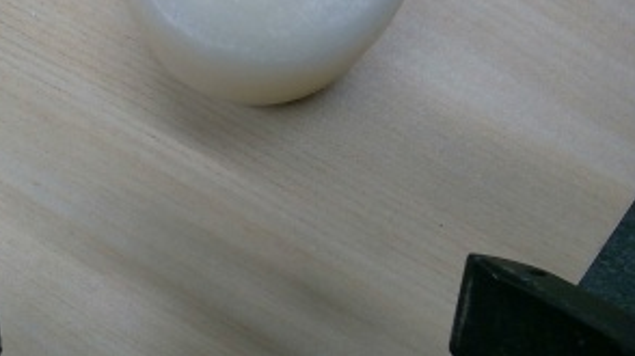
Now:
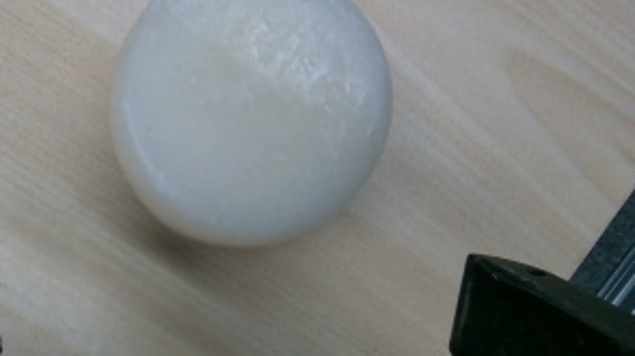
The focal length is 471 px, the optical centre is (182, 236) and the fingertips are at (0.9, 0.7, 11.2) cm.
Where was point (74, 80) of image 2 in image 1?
out of view
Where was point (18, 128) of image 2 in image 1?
[40, 23]
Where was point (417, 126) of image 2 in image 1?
out of view
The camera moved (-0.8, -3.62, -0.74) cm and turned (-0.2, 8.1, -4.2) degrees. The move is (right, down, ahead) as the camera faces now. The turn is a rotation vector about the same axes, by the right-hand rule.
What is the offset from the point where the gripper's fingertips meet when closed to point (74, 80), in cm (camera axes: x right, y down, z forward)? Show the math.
Match in image 1: out of view, so can't triangulate
Depth by eye ≈ 14.1 cm
Right of the camera = (x - centre x) * depth / focal length = (74 - 182) * 14.1 / 471 = -3.2 cm
Down from the camera = (y - centre y) * depth / focal length = (80 - 236) * 14.1 / 471 = -4.7 cm
From the fingertips = (right, down, depth) - fingertips = (-3.2, -4.7, 14.1) - (0.9, 0.7, 11.2) = (-4.1, -5.4, 2.9) cm
Between the fingers? no
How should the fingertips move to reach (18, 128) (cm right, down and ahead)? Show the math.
Match in image 1: (40, 23)
Lens distortion: small
Corrected for the turn = (40, 23) rotated by (0.2, -8.1, 4.2) degrees = (-19, -3)
Parallax in y = -3 - 128 = -131 px
Pixels from centre = -3 - 236 = -239 px
Depth = (focal length * move down - pixels from centre * move ahead) / parallax = (471 * (-3.62) - (-239) * (-0.74)) / (-131) = (-1705.02 - 176.86) / (-131) = -1881.88 / (-131) = 14.4 cm
Right of the camera = (x - centre x) * depth / focal length = (18 - 182) * 14.4 / 471 = -5.0 cm
Down from the camera = (y - centre y) * depth / focal length = (128 - 236) * 14.4 / 471 = -3.3 cm
From the fingertips = (right, down, depth) - fingertips = (-5.0, -3.3, 14.4) - (0.9, 0.7, 11.2) = (-5.9, -4.0, 3.2) cm
Between the fingers? no
